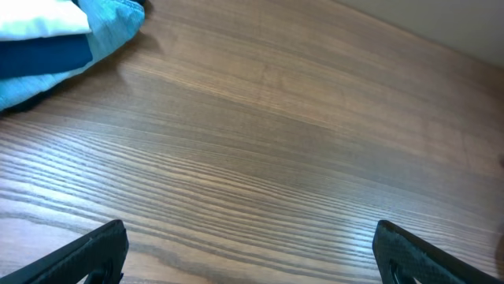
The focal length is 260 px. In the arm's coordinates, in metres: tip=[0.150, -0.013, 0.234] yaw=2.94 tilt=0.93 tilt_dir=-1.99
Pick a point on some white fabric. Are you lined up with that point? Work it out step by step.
White fabric: at (34, 19)
Going straight down, the gripper lands at: (191, 254)
Gap right in the image ~ -0.191 m
Gap up in the image ~ 0.211 m
Image right, in the arm's axes = (cos(yaw), sin(yaw)) = (cos(2.94), sin(2.94)) = (-0.980, 0.200)
Image up, in the arm's axes = (-sin(yaw), cos(yaw)) = (-0.200, -0.980)
Move = gap right * image right + gap up * image up = -0.191 * (-0.980, 0.200) + 0.211 * (-0.200, -0.980) = (0.145, -0.245) m
Goal = tip + move = (0.150, -0.013) + (0.145, -0.245) = (0.295, -0.258) m
Length of the move = sqrt(0.145**2 + (-0.245)**2) = 0.285 m
Lined up (within 0.02 m)? 0.285 >= 0.02, so no
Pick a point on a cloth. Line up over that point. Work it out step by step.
Cloth: at (116, 16)
Going straight down, the gripper lands at: (191, 254)
Gap right in the image ~ -0.141 m
Gap up in the image ~ 0.296 m
Image right, in the arm's axes = (cos(yaw), sin(yaw)) = (cos(2.94), sin(2.94)) = (-0.980, 0.200)
Image up, in the arm's axes = (-sin(yaw), cos(yaw)) = (-0.200, -0.980)
Move = gap right * image right + gap up * image up = -0.141 * (-0.980, 0.200) + 0.296 * (-0.200, -0.980) = (0.079, -0.318) m
Goal = tip + move = (0.150, -0.013) + (0.079, -0.318) = (0.229, -0.331) m
Length of the move = sqrt(0.079**2 + (-0.318)**2) = 0.328 m
Already lined up (within 0.02 m)? 0.328 >= 0.02, so no
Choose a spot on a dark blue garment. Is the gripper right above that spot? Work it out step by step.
Dark blue garment: at (44, 55)
Going straight down, the gripper lands at: (191, 254)
Gap right in the image ~ -0.194 m
Gap up in the image ~ 0.201 m
Image right, in the arm's axes = (cos(yaw), sin(yaw)) = (cos(2.94), sin(2.94)) = (-0.980, 0.200)
Image up, in the arm's axes = (-sin(yaw), cos(yaw)) = (-0.200, -0.980)
Move = gap right * image right + gap up * image up = -0.194 * (-0.980, 0.200) + 0.201 * (-0.200, -0.980) = (0.150, -0.236) m
Goal = tip + move = (0.150, -0.013) + (0.150, -0.236) = (0.300, -0.249) m
Length of the move = sqrt(0.150**2 + (-0.236)**2) = 0.280 m
Lined up (within 0.02 m)? 0.280 >= 0.02, so no
